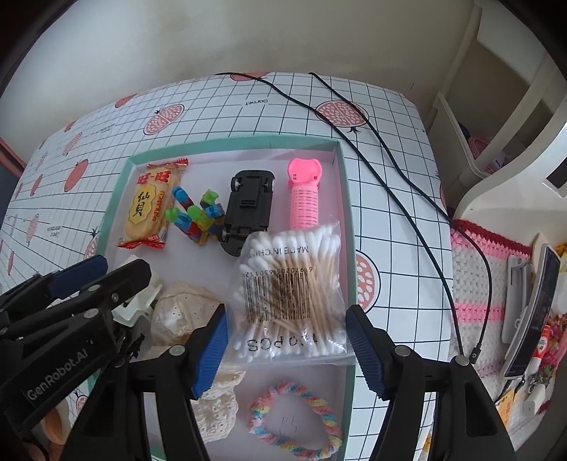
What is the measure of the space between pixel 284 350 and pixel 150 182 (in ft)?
0.618

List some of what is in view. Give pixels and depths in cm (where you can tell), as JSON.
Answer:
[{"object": "crochet mat", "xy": [478, 270]}, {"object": "teal-rimmed white tray", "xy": [346, 199], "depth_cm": 17.0}, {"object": "pastel rope ring", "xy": [294, 418]}]

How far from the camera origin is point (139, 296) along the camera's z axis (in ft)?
0.445

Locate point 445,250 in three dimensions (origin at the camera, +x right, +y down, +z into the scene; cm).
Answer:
(15.7, 0.0, 17.4)

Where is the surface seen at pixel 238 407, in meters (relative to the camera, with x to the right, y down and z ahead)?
(-0.038, 0.125, 0.137)

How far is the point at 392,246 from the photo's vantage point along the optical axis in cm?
17.8

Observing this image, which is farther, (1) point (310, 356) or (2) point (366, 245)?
(2) point (366, 245)

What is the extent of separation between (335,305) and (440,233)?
0.501 ft

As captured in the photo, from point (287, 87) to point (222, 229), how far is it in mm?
247

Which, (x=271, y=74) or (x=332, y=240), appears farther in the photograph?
(x=271, y=74)

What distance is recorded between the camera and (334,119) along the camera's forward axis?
229 mm

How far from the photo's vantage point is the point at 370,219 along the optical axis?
18.6 cm

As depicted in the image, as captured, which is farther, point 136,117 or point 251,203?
point 136,117

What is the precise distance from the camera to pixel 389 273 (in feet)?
0.559

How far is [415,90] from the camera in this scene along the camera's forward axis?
0.945 ft

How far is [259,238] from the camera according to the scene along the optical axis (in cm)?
11.2

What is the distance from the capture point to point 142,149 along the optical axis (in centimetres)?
22.8

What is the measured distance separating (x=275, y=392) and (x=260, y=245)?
109 mm
